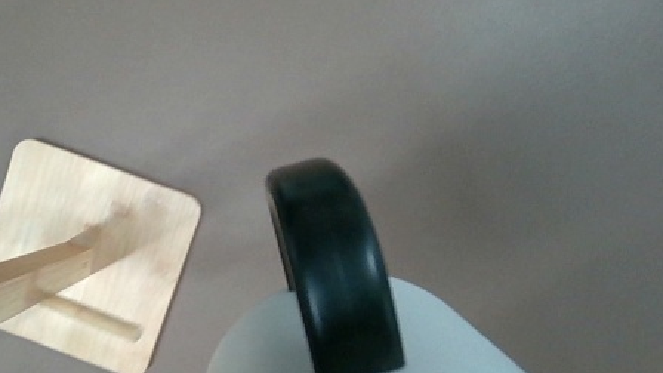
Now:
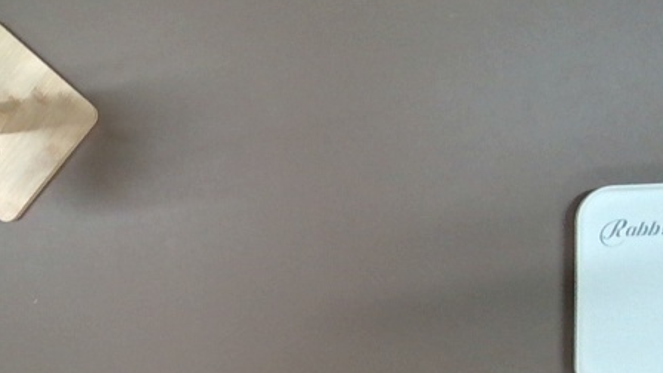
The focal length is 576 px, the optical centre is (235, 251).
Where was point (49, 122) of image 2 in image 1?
[146, 237]
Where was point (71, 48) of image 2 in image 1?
[137, 136]
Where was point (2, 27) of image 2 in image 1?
[45, 144]
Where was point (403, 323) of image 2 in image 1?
out of view
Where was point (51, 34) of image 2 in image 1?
[105, 129]
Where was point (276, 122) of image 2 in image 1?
[427, 129]
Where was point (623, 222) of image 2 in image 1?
out of view
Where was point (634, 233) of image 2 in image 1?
out of view
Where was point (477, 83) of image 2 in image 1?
out of view
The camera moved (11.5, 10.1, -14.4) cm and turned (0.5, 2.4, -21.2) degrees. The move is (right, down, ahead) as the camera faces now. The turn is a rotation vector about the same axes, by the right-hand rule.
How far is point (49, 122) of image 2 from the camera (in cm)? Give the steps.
Same point in image 1: (146, 237)
Lens distortion: small
Without the rotation = (146, 237) rotated by (-0.5, -2.4, 21.2) degrees = (132, 206)
Parallax in y = 206 - 122 = 84 px
Pixels from centre = 206 - 251 = -45 px
Depth = (focal length * move down - pixels from centre * move ahead) / parallax = (576 * 10.1 - (-45) * (-14.4)) / 84 = (5817.6 - 648) / 84 = 5169.6 / 84 = 61.5 cm
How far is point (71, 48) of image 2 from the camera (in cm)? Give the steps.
Same point in image 1: (137, 136)
Lens distortion: small
Without the rotation = (137, 136) rotated by (-0.5, -2.4, 21.2) degrees = (160, 108)
Parallax in x = 160 - 71 = 89 px
Pixels from centre = 160 - 235 = -75 px
Depth = (focal length * move right - pixels from centre * move ahead) / parallax = (576 * 11.5 - (-75) * (-14.4)) / 89 = (6624 - 1080) / 89 = 5544 / 89 = 62.3 cm
